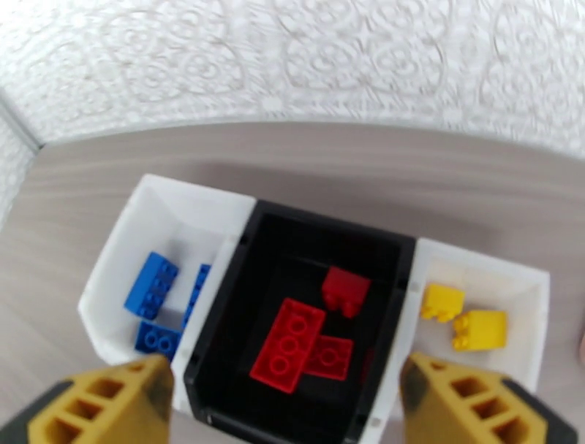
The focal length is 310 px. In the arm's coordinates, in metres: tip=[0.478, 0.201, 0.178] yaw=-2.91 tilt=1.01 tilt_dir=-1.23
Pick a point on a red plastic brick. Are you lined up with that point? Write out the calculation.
Red plastic brick: pixel (287, 347)
Going straight down, the gripper lands at: (325, 380)
Gap right in the image: about -0.025 m
Gap up in the image: about 0.024 m
Image right, in the arm's axes = (cos(yaw), sin(yaw)) = (cos(-2.91), sin(-2.91)) = (-0.973, -0.230)
Image up, in the arm's axes = (-sin(yaw), cos(yaw)) = (0.230, -0.973)
Move = gap right * image right + gap up * image up = -0.025 * (-0.973, -0.230) + 0.024 * (0.230, -0.973) = (0.030, -0.018) m
Goal = tip + move = (0.478, 0.201) + (0.030, -0.018) = (0.508, 0.183) m
Length of the move = sqrt(0.030^2 + (-0.018)^2) = 0.035 m
Lined up (within 0.02 m)? 0.035 >= 0.02, so no
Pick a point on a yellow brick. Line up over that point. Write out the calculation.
Yellow brick: pixel (480, 328)
Going straight down, the gripper lands at: (325, 380)
Gap right in the image: about 0.129 m
Gap up in the image: about 0.022 m
Image right, in the arm's axes = (cos(yaw), sin(yaw)) = (cos(-2.91), sin(-2.91)) = (-0.973, -0.230)
Image up, in the arm's axes = (-sin(yaw), cos(yaw)) = (0.230, -0.973)
Move = gap right * image right + gap up * image up = 0.129 * (-0.973, -0.230) + 0.022 * (0.230, -0.973) = (-0.120, -0.051) m
Goal = tip + move = (0.478, 0.201) + (-0.120, -0.051) = (0.358, 0.150) m
Length of the move = sqrt((-0.120)^2 + (-0.051)^2) = 0.130 m
Lined up already (within 0.02 m)? 0.130 >= 0.02, so no
